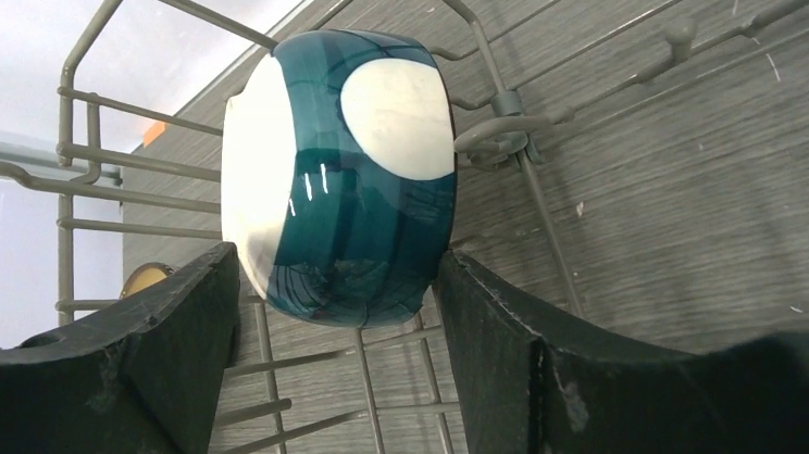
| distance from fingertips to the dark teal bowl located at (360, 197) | 3 centimetres |
